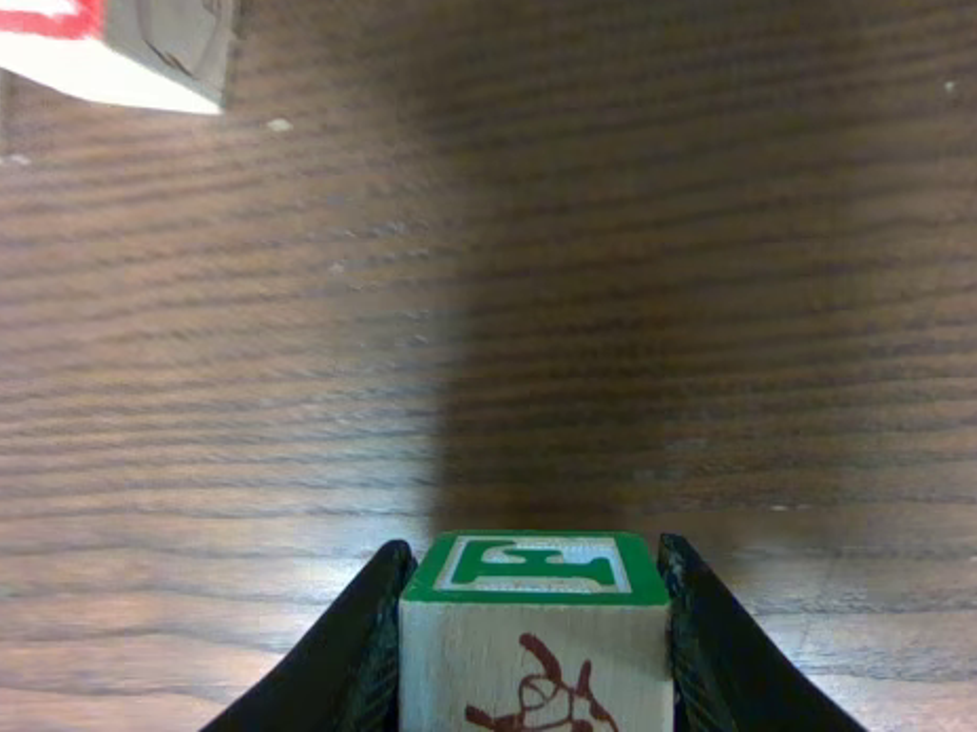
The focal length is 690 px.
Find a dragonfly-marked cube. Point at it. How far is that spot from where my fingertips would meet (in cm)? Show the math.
Where the fingertips would meet: at (522, 600), depth ≈ 9.5 cm
Dragonfly-marked cube: at (532, 606), depth ≈ 7.4 cm
Ahead = object depth − fingertip depth = 7.4 − 9.5 = -2.1 cm
Right of the fingertips ≈ 0.1 cm
Down from the fingertips ≈ -0.7 cm
Straight-line distance = √(ahead² + right² + down²) = √((-2.1)² + 0.1² + (-0.7)²) = 2.2 cm
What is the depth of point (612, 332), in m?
0.110
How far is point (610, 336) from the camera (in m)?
0.110
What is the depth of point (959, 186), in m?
0.102
